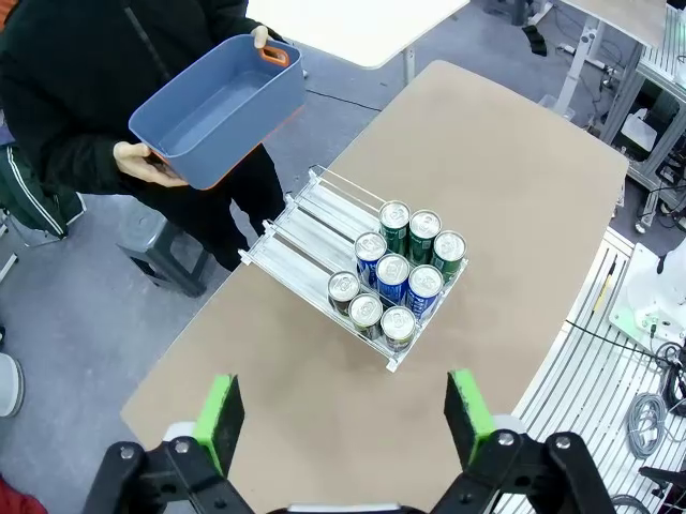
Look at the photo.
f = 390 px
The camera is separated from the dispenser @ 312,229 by 78 centimeters.
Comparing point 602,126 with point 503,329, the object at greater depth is point 602,126.
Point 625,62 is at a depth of 207 centimeters.
